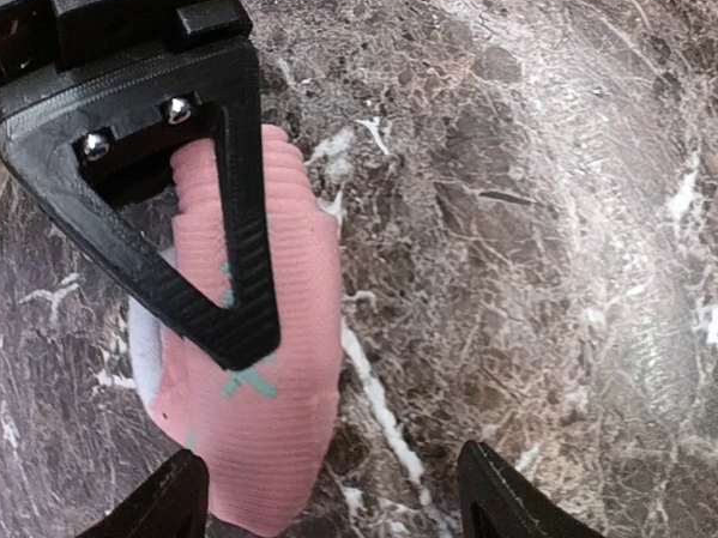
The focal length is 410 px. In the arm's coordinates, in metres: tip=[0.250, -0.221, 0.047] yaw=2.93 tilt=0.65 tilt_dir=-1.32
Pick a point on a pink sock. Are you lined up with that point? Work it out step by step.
Pink sock: at (258, 423)
Going straight down, the gripper lands at: (370, 431)
Error right in the picture ≈ -0.018 m
Error up in the picture ≈ 0.012 m
Picture right, in the arm's axes = (cos(yaw), sin(yaw)) = (cos(2.93), sin(2.93)) = (-0.978, 0.210)
Picture up, in the arm's axes = (-sin(yaw), cos(yaw)) = (-0.210, -0.978)
Move = error right × picture right + error up × picture up = -0.018 × (-0.978, 0.210) + 0.012 × (-0.210, -0.978) = (0.015, -0.016) m
Goal = tip + move = (0.250, -0.221) + (0.015, -0.016) = (0.265, -0.237) m
Length of the move = √(0.015² + (-0.016)²) = 0.022 m
Lined up (within 0.02 m)? 0.022 ≥ 0.02, so no
